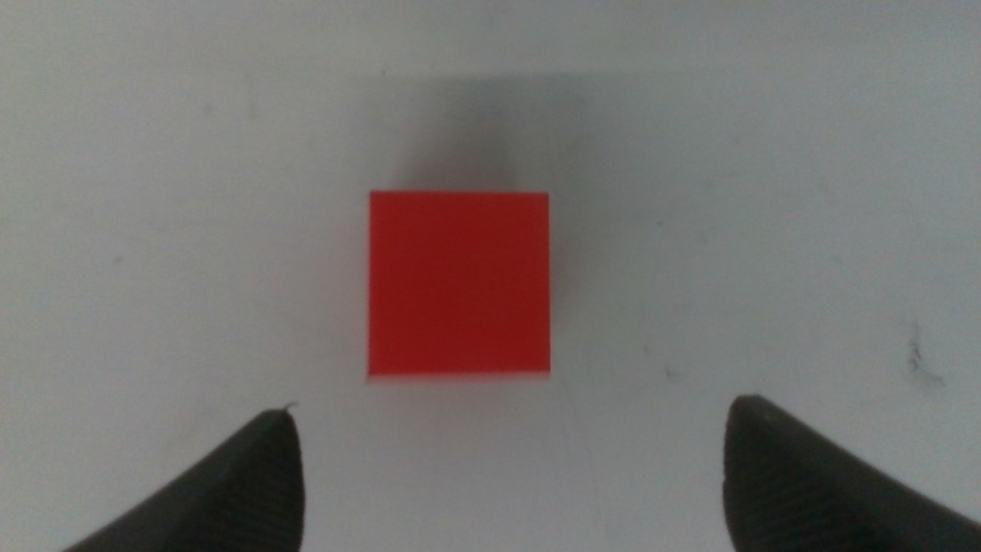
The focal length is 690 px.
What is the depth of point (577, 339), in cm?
24.6
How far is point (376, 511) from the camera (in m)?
0.24
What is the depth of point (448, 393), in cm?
24.0
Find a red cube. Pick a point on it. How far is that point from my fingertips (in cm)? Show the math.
Where the fingertips would meet: at (513, 457), depth: about 11.9 cm
Red cube: at (457, 293), depth: about 19.0 cm
Ahead = object depth - fingertip depth = 19.0 - 11.9 = 7.1 cm
Right of the fingertips: about -1.3 cm
Down from the fingertips: about -2.6 cm
Total distance = sqrt(ahead^2 + right^2 + down^2) = sqrt(7.1^2 + (-1.3)^2 + (-2.6)^2) = 7.7 cm
